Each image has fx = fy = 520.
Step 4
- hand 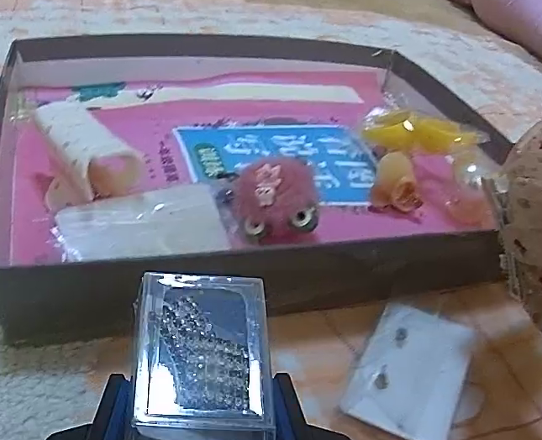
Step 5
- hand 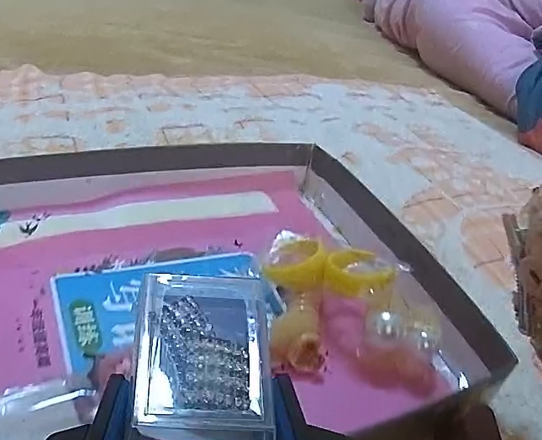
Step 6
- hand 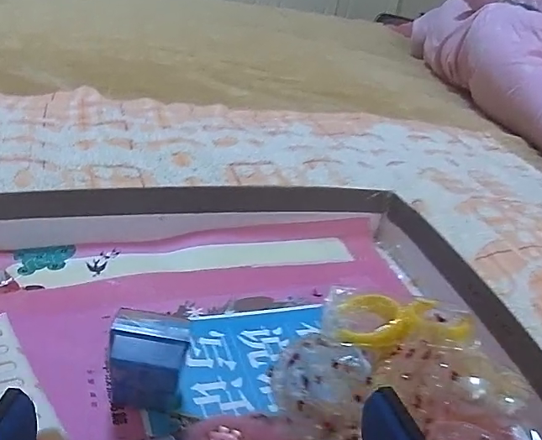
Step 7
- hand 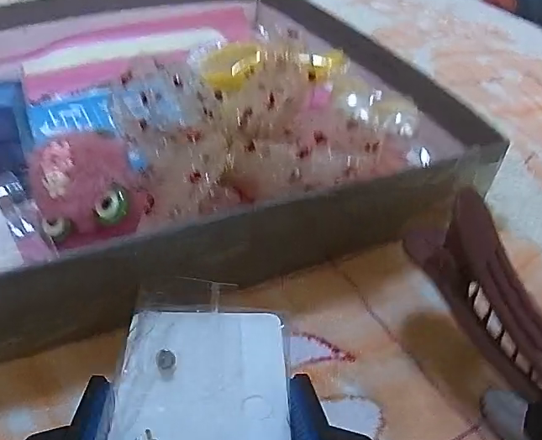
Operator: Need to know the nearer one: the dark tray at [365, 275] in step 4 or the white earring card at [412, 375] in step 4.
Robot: The white earring card.
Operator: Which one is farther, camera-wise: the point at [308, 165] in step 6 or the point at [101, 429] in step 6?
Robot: The point at [308, 165] in step 6.
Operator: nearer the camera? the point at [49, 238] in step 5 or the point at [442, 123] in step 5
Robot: The point at [49, 238] in step 5.
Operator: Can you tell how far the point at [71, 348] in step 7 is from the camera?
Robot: About 5.6 in.
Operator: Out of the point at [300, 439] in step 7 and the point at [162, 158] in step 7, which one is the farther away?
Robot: The point at [162, 158] in step 7.
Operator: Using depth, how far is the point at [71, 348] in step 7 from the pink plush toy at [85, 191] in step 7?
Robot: About 2.1 in.
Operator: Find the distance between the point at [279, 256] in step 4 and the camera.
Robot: About 7.1 in.
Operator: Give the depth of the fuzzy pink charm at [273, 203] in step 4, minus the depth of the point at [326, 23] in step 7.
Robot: -3.1 in.
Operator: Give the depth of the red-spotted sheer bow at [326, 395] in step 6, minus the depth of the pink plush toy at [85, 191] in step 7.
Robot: 1.4 in.
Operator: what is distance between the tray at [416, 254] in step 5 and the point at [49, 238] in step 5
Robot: About 8.6 in.
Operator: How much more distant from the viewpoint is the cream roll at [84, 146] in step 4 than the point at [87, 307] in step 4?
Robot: About 1.5 in.
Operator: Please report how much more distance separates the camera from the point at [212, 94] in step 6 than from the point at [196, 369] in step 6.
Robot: About 14.9 in.
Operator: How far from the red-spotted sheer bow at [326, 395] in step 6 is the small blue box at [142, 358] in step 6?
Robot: About 2.9 in.
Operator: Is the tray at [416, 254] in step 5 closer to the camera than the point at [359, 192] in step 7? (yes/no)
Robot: No.
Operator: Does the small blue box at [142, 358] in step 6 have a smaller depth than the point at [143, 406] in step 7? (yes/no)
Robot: No.
